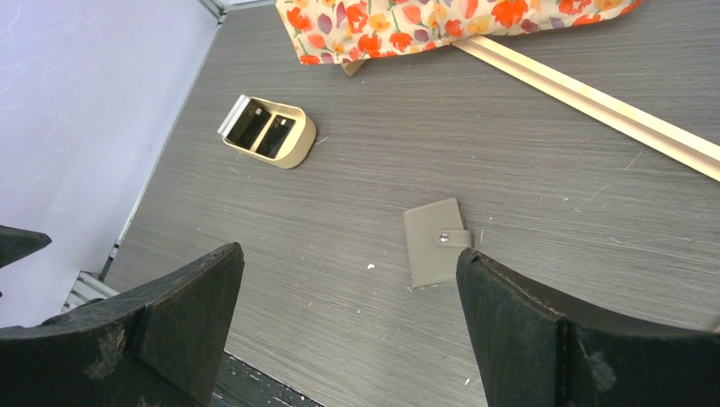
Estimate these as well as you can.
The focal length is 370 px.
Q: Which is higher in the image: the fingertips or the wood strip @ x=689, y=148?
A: The wood strip @ x=689, y=148.
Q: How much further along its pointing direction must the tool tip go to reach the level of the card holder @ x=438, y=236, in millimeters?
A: 185 mm.
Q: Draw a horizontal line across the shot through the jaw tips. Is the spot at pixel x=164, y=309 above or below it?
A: Below.
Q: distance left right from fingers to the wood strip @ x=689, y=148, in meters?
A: Right 0.336 m.
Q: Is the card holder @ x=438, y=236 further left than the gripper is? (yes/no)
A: No.
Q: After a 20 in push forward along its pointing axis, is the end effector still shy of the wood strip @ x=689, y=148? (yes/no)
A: No.
